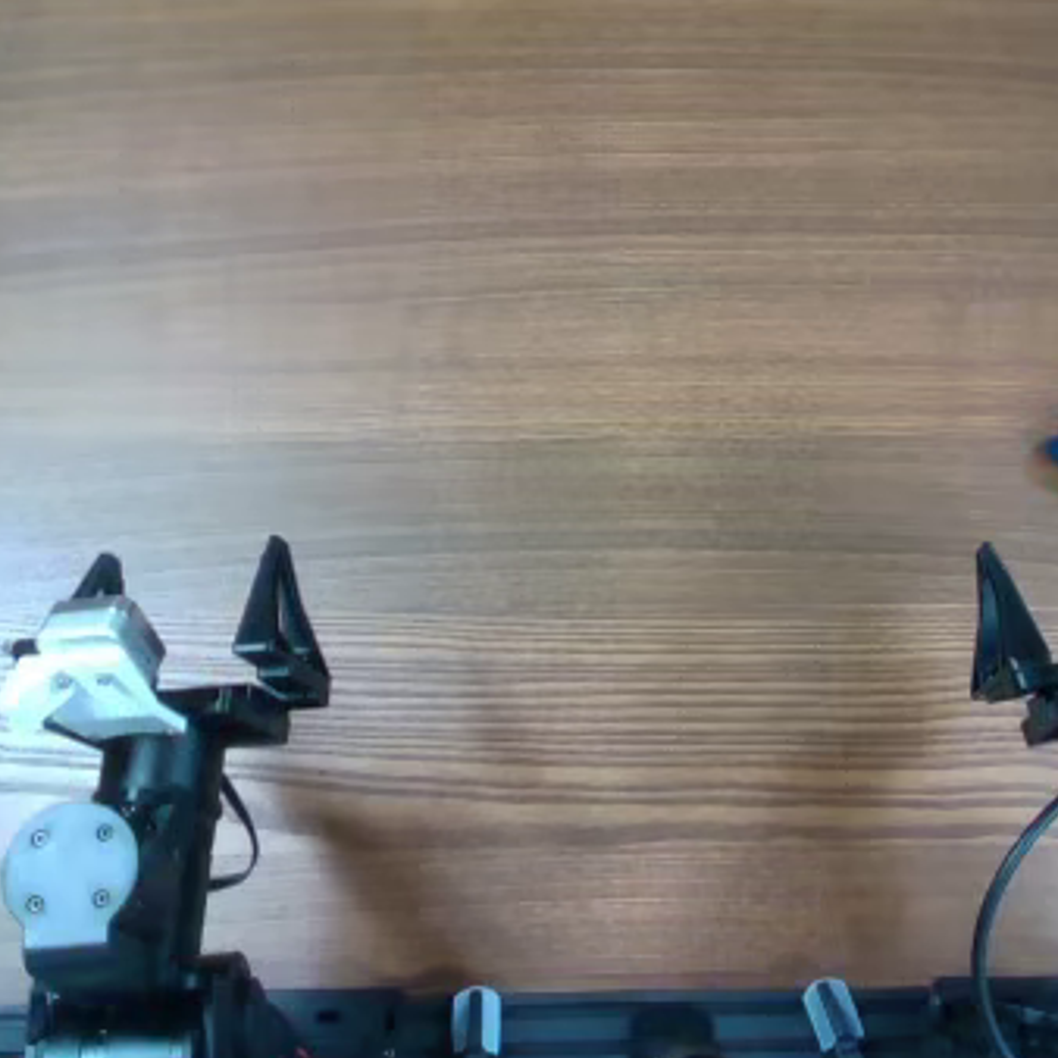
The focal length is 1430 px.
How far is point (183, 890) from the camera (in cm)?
66.5
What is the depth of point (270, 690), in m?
0.716
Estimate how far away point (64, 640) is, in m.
0.721
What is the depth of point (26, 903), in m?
0.584
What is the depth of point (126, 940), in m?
0.600
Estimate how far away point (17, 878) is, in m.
0.588
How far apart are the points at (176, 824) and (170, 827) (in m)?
0.003
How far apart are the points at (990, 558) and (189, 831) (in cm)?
41.6
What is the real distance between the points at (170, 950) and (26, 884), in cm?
9.4
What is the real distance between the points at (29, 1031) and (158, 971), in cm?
7.7
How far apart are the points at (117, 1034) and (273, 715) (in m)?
0.164
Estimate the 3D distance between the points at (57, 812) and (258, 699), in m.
0.140
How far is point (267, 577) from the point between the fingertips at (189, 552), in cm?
6.4
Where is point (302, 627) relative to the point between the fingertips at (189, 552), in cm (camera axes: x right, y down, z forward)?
6.3, 3.8, -1.7
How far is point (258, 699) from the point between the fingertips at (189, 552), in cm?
9.0
